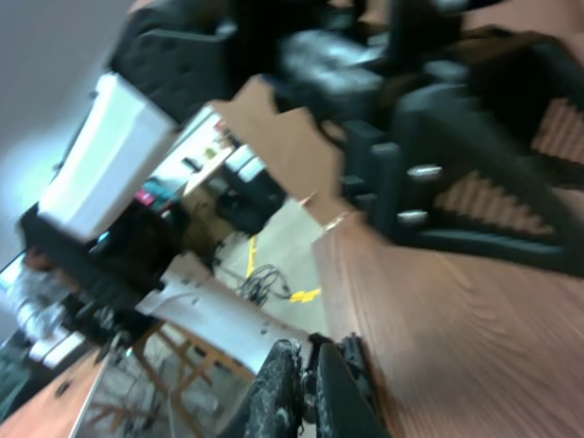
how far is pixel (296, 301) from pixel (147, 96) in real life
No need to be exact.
~88 inches
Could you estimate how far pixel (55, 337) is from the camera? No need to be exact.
~64 inches
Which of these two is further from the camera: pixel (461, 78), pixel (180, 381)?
pixel (180, 381)
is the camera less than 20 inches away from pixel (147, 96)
yes
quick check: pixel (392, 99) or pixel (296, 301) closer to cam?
pixel (392, 99)
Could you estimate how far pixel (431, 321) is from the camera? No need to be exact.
~23 inches
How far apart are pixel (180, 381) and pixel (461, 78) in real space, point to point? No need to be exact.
~85 inches
